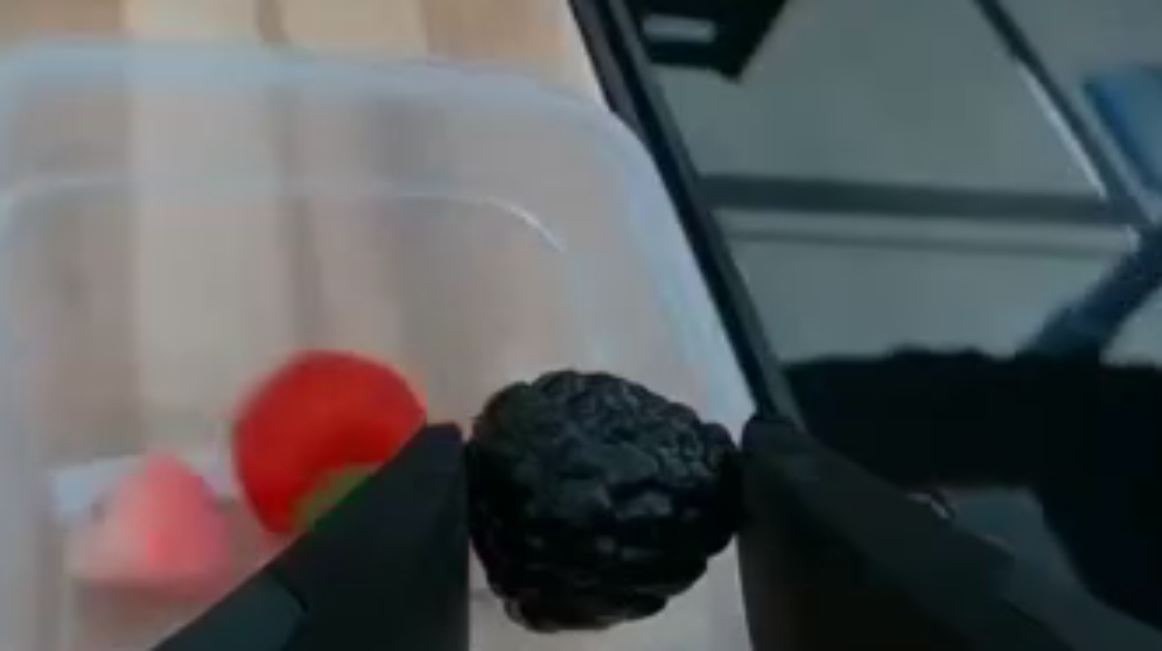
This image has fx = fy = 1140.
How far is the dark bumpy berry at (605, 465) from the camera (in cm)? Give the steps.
Real size ≈ 2.3 cm
Endpoints: (605, 372), (605, 628)
Size in the image = 628 − 372 = 256 px
Distance = focal length × real size / size in the image = 1140 × 2.3 / 256 = 10.2 cm
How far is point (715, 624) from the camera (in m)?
0.246
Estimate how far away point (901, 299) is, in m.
1.361
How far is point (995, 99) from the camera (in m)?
1.705
